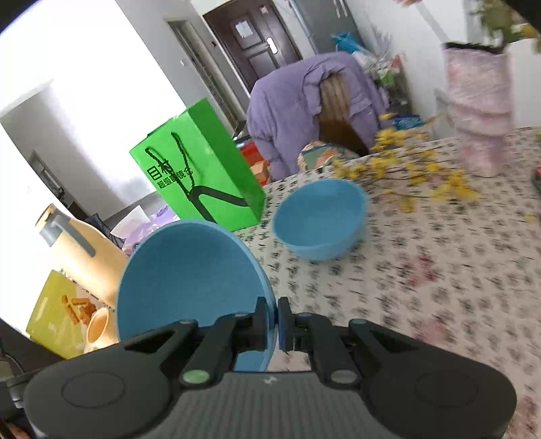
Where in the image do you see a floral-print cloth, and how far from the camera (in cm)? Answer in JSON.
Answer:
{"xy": [439, 287], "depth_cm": 27.3}

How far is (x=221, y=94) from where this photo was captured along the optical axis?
10.938ft

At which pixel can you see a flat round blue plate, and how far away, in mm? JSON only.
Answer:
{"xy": [189, 280], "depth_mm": 193}

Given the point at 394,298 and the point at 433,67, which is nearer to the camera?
the point at 394,298

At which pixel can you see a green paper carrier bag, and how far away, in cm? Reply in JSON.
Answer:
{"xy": [202, 168], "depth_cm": 43.7}

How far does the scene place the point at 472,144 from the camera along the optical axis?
0.310 meters

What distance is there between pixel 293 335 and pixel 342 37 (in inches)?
98.50

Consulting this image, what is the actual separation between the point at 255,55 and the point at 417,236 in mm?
4600

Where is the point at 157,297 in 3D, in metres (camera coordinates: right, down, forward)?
(-0.093, 0.044, 0.187)

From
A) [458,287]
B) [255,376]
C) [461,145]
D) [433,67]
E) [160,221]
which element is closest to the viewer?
[255,376]

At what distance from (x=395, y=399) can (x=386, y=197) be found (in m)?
0.427

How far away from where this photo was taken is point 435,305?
262 millimetres

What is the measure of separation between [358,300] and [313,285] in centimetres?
7.5

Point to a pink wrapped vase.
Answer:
(479, 111)

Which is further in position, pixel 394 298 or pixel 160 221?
pixel 160 221

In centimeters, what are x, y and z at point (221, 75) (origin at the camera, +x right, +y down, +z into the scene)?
(-78.5, -265.4, 327.0)

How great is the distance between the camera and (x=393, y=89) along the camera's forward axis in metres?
1.432

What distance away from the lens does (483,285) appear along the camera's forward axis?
0.239 m

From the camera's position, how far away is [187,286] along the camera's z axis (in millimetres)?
194

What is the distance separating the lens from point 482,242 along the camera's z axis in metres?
0.272

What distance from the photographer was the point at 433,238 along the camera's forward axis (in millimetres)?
319
